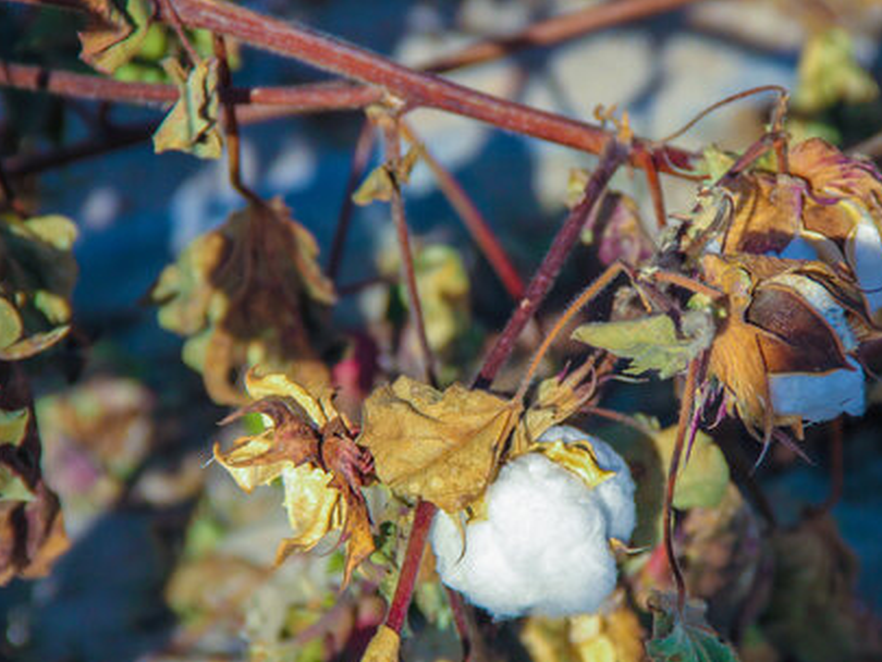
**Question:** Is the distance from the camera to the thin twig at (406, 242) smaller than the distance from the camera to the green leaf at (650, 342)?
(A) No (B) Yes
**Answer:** (A) No

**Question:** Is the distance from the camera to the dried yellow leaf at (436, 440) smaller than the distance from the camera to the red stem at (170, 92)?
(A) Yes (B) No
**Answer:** (A) Yes

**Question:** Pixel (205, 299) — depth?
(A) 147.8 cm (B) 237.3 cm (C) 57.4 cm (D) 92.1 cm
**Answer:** (C) 57.4 cm

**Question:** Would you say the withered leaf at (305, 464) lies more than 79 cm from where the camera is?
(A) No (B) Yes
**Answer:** (A) No

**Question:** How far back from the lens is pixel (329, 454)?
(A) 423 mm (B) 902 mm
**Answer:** (A) 423 mm

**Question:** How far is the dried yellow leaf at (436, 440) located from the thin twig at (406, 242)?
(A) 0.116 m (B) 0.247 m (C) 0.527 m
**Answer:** (A) 0.116 m

